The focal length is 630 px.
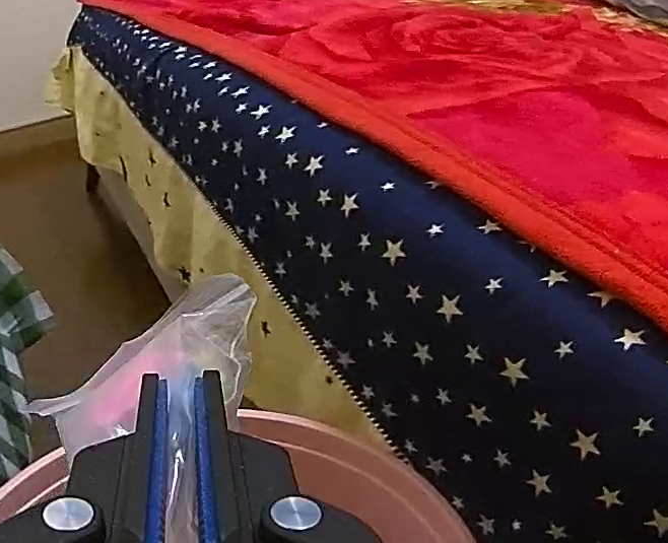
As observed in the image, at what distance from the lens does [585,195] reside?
0.241 meters

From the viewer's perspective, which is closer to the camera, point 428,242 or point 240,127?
point 428,242

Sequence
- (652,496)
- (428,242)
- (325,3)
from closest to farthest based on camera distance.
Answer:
(652,496) < (428,242) < (325,3)

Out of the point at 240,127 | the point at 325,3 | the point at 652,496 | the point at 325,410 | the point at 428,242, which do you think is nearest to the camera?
the point at 652,496

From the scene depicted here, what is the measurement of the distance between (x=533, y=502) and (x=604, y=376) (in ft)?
0.212

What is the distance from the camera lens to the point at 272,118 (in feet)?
1.226

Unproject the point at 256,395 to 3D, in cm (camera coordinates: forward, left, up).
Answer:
(45.9, 5.6, -9.3)

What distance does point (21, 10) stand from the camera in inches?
51.98

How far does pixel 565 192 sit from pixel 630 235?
3.9 centimetres

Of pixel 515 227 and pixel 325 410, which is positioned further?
pixel 325 410

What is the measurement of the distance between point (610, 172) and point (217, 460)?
225 mm

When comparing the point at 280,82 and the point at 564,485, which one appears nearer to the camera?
the point at 564,485

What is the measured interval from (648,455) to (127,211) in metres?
0.809

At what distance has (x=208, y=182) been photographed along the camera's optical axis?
0.453m

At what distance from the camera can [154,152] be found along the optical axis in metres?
0.577

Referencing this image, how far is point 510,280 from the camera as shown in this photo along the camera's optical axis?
230 millimetres

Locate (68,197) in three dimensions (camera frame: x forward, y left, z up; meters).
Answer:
(1.296, 0.588, 0.166)

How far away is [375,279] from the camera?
0.293 m

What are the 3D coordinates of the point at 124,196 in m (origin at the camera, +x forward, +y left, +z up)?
(0.844, 0.295, 0.107)

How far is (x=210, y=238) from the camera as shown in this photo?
460 mm

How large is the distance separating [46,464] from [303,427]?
0.136 m

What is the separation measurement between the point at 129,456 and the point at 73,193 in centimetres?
136.1

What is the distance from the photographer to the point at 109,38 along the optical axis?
2.377 feet
